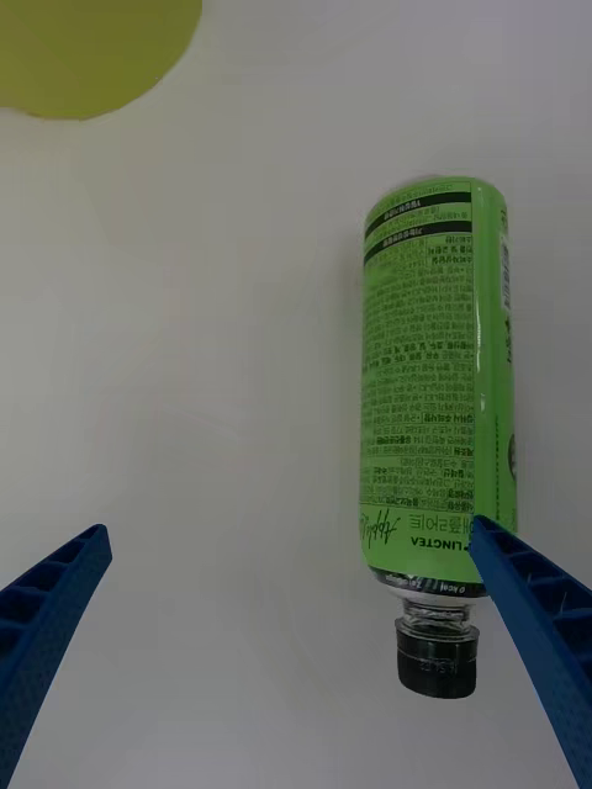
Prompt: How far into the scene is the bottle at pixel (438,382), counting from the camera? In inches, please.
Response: 7.2 inches

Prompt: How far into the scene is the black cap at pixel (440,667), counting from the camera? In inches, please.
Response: 7.1 inches

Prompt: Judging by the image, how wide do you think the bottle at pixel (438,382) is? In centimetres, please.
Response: 5.9 centimetres

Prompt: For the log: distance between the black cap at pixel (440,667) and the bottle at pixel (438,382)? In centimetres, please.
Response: 10.7 centimetres

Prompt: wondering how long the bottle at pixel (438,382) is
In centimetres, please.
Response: 20.3 centimetres

